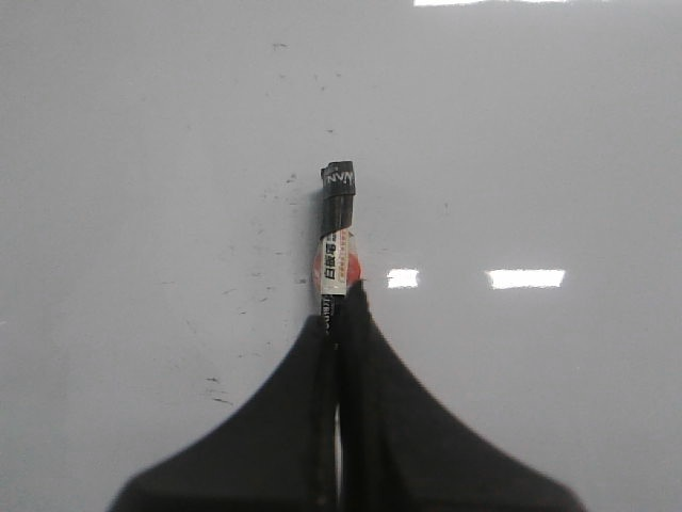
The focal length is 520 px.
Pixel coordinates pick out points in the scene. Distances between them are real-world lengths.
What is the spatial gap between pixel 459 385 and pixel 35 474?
0.263 meters

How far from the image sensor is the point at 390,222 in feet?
1.106

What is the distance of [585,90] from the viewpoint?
349mm

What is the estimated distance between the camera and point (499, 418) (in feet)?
1.037

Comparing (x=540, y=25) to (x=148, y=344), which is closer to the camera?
(x=148, y=344)

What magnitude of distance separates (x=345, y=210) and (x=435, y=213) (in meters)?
0.062

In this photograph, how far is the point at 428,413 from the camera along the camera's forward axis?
0.263 feet

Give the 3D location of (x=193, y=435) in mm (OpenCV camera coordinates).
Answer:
(-90, 123, 320)

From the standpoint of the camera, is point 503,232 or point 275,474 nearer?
point 275,474

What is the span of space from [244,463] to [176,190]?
0.302 meters

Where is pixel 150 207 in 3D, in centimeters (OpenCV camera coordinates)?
(-12.4, -1.6, 34.1)

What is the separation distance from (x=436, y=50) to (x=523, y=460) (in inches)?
10.45

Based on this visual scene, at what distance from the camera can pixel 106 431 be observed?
0.321 metres

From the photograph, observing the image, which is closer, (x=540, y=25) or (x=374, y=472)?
(x=374, y=472)

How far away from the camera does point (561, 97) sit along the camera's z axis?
349 millimetres

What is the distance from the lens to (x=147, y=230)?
33.9 centimetres

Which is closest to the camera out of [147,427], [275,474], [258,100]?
[275,474]

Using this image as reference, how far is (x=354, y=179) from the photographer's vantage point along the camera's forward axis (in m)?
0.323

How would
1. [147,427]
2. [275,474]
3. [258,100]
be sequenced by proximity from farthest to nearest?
[258,100] → [147,427] → [275,474]

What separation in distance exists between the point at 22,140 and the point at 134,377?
0.570 ft

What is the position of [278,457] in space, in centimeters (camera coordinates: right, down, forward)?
(-0.8, 2.7, 6.4)

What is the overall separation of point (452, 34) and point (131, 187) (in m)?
0.238

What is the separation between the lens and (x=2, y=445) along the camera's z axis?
0.321 meters
